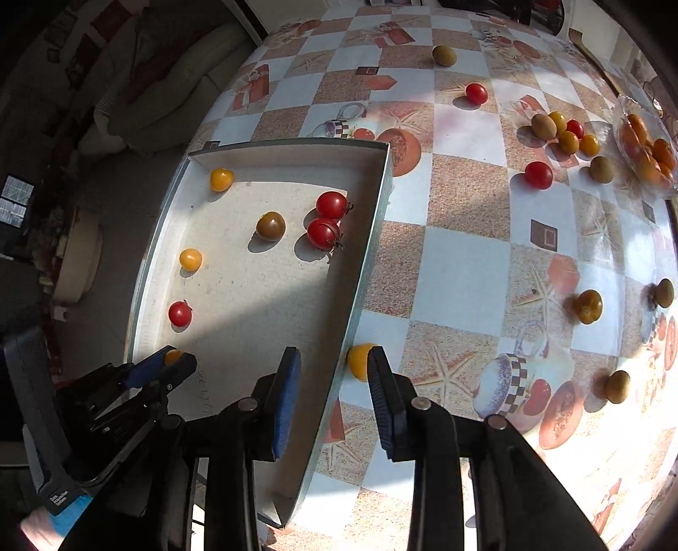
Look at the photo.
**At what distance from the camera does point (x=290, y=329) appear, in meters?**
I'd say 0.187 m.

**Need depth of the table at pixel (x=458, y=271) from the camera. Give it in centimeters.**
16.0 cm from the camera.

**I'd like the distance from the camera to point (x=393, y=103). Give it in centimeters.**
Close to 19.7 cm.

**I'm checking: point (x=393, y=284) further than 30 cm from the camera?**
no

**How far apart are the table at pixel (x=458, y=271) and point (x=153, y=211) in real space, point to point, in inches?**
Somewhere around 61.6 in.

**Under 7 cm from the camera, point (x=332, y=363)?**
no

